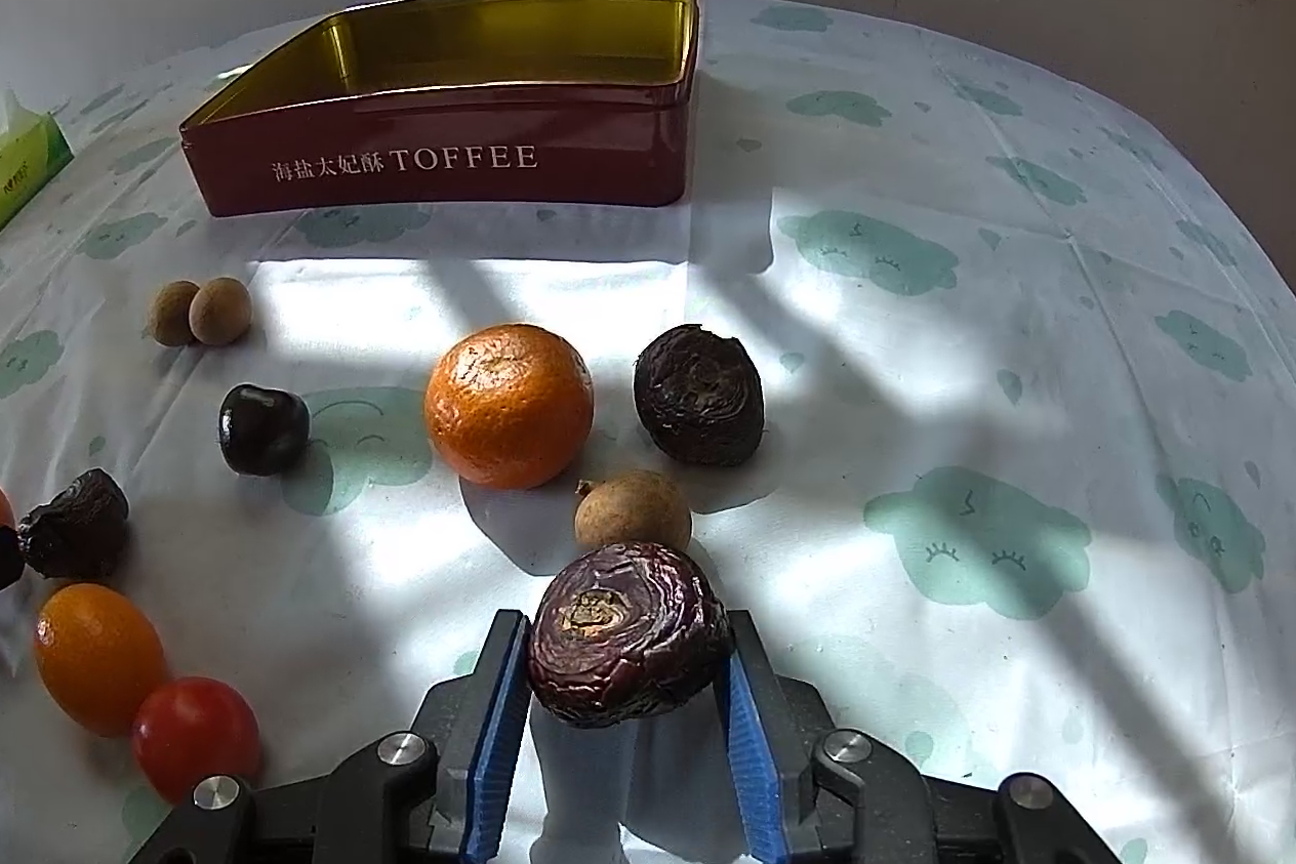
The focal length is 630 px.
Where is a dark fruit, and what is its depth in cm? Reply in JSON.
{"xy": [633, 629], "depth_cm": 10.1}
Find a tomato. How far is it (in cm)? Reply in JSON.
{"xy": [194, 727], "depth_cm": 10.0}
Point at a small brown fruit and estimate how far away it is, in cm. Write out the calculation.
Position in the image: (638, 504)
Opposite edges: (577, 509), (689, 510)
Apparent size = √((689 − 577)² + (510 − 509)²) = 112 px
Physical size ≈ 2.4 cm
Depth = focal length × physical size / apparent size = 630 × 2.4 / 112 = 13.5 cm
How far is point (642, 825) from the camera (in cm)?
11.4
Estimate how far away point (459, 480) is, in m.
0.162
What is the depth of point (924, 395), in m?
0.177
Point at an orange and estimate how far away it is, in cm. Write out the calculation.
Position in the image: (508, 398)
Opposite edges: (423, 406), (593, 406)
Apparent size = 593 − 423 = 170 px
Physical size ≈ 4.0 cm
Depth = focal length × physical size / apparent size = 630 × 4.0 / 170 = 14.8 cm
